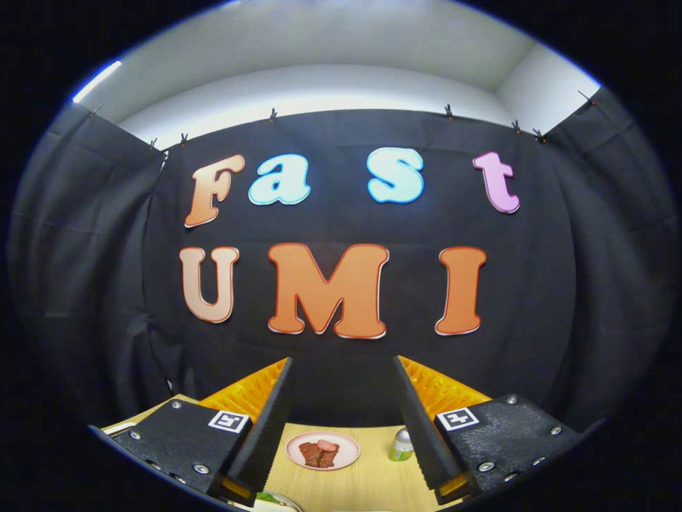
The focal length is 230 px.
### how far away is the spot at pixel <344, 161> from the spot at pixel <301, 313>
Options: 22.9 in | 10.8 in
22.9 in

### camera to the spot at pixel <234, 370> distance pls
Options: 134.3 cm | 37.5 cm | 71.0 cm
71.0 cm

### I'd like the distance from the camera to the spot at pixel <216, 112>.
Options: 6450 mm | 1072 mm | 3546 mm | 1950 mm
1072 mm

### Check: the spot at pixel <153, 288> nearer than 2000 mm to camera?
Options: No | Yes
Yes

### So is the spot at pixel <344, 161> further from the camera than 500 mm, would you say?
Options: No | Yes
Yes

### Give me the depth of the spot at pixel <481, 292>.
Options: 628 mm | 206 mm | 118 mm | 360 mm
628 mm

